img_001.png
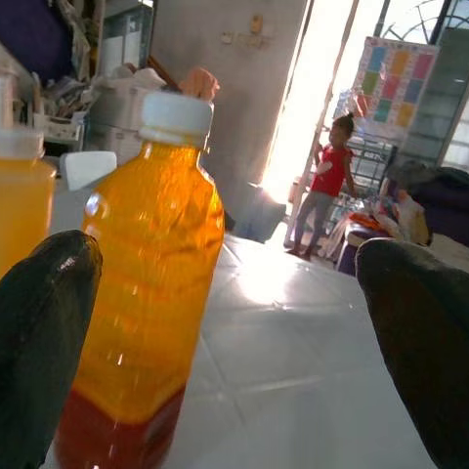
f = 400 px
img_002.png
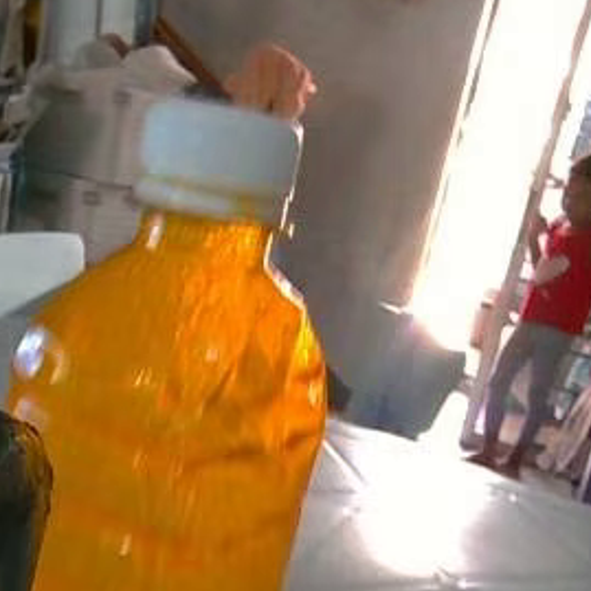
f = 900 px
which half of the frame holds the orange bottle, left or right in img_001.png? left
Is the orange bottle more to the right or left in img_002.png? left
